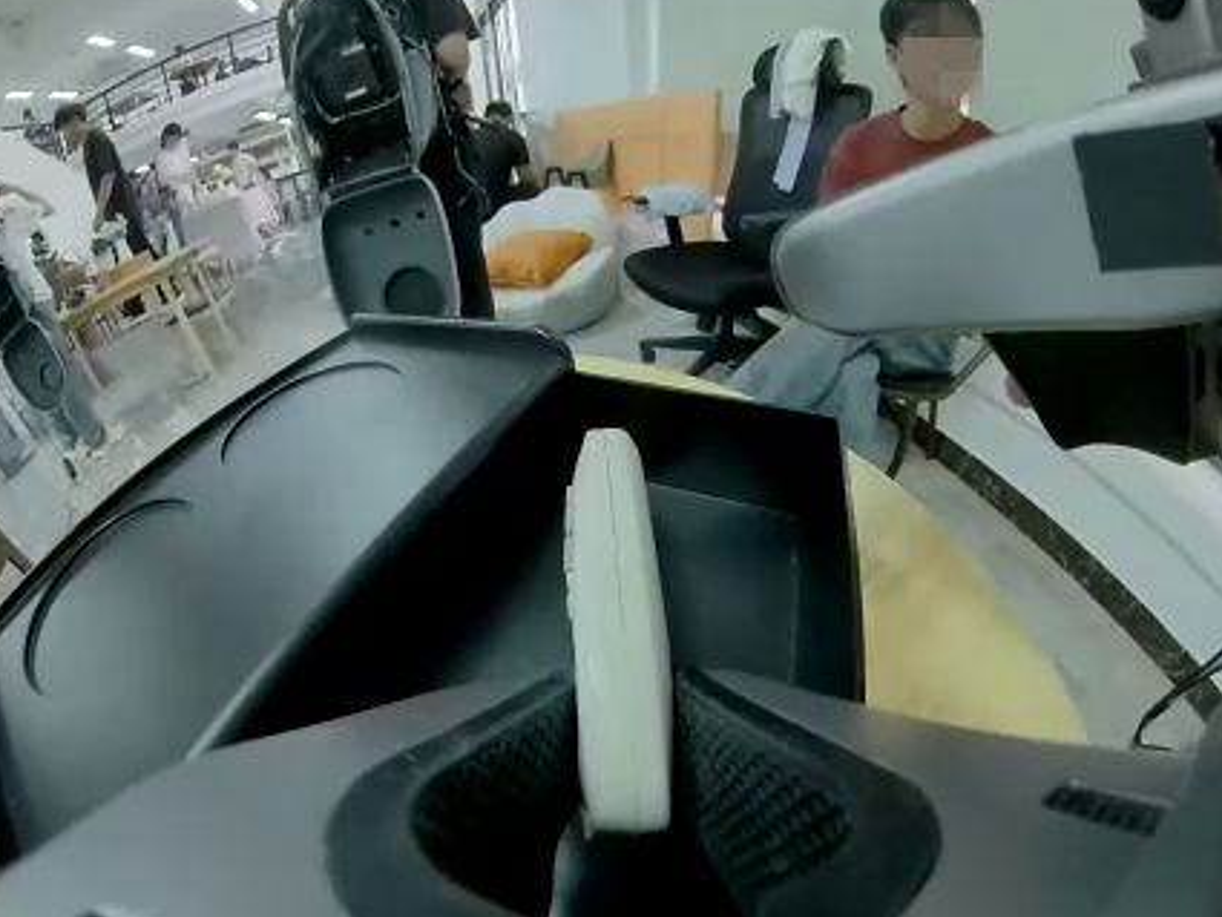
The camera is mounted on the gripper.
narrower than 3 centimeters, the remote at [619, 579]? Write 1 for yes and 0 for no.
1
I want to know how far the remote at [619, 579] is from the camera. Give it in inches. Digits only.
3.8
